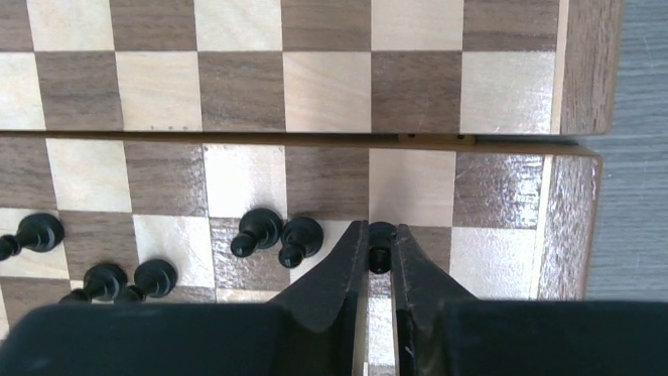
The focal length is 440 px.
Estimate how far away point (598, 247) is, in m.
0.18
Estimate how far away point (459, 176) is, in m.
0.16
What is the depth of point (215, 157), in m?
0.16
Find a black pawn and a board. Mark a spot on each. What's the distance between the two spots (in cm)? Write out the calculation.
Black pawn: at (301, 231), depth ≈ 15.4 cm
Board: at (381, 33), depth ≈ 14.6 cm
Gap in the image plane ≈ 7.3 cm
Depth gap = 15.4 − 14.6 = 0.8 cm
Total distance = √(gap in the image plane² + depth gap²) = √(7.3² + 0.8²) = 7.3 cm
